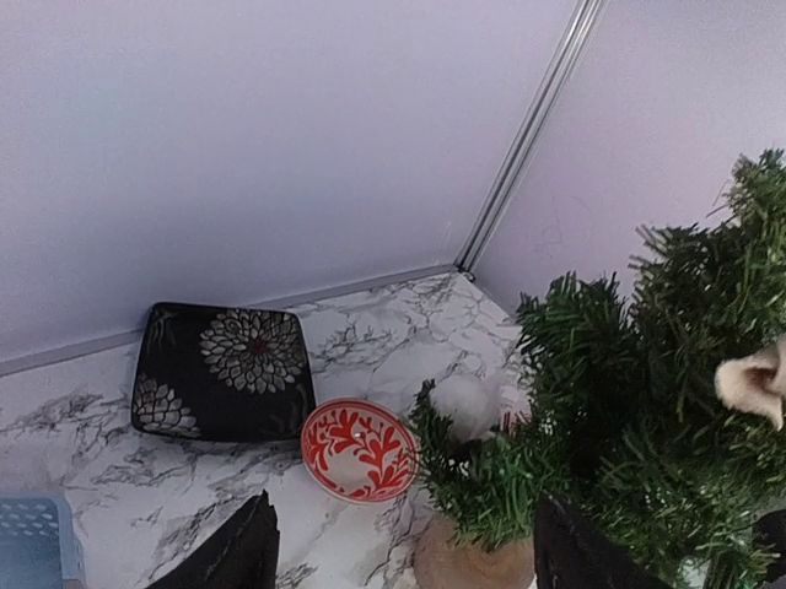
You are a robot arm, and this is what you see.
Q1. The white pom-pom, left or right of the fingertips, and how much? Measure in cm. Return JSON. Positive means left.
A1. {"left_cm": -3.9}

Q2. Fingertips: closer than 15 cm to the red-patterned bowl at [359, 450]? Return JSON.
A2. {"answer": false}

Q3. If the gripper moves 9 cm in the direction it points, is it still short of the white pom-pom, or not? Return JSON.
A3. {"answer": true}

